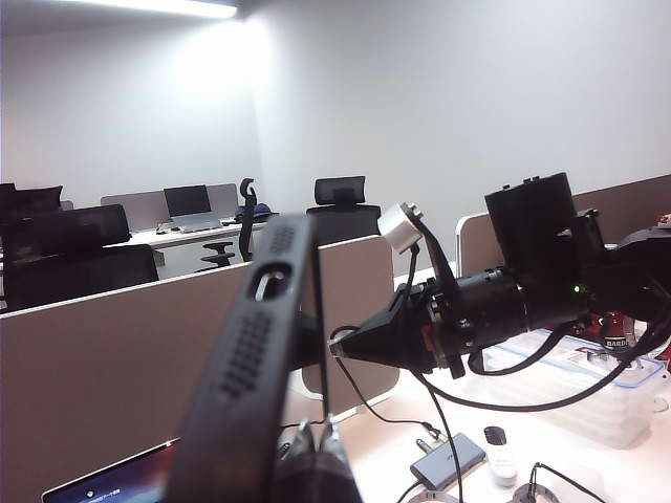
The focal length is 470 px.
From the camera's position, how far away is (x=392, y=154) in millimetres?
3343

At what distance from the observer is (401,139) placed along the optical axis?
3.243 meters

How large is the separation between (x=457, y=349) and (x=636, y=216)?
1.415 metres

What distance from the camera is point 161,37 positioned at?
176.63 inches

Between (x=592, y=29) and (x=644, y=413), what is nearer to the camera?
(x=644, y=413)

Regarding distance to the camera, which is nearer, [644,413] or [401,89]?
[644,413]

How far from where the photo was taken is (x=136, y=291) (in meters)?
0.669

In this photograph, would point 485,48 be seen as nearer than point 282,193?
Yes

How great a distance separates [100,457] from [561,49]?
2.421m

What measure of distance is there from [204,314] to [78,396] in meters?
0.194

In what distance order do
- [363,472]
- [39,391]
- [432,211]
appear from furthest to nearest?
[432,211], [363,472], [39,391]

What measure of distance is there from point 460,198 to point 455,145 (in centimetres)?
32.3

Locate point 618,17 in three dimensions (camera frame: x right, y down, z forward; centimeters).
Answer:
(115.8, -99.7, 201.7)

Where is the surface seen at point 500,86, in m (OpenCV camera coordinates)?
(0.831, -0.886, 2.546)

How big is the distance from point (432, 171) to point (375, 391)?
7.592 ft

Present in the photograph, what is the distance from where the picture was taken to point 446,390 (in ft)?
3.293

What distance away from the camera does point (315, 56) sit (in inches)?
152.78

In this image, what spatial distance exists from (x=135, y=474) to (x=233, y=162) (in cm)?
469.7

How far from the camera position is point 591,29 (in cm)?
211.5

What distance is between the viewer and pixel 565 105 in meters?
2.277

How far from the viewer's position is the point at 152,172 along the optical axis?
459.4cm

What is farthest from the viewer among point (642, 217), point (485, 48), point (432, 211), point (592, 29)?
point (432, 211)

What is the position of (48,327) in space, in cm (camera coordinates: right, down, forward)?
(-37.8, 9.6, 61.1)
